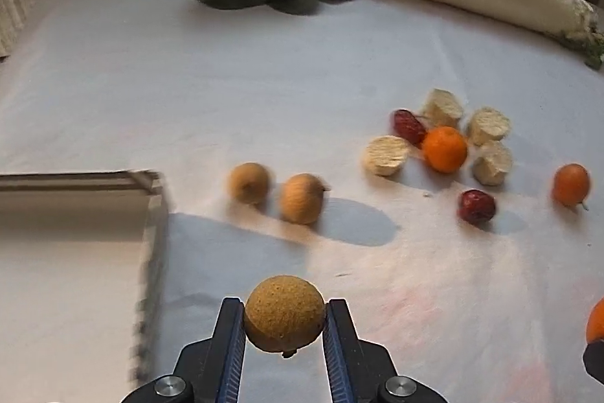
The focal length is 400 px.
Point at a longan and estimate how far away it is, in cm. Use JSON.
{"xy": [285, 322], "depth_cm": 11.2}
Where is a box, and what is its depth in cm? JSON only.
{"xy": [151, 241], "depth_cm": 18.3}
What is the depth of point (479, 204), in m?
0.229
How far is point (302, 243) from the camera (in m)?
0.226
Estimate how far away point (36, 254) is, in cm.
21.0
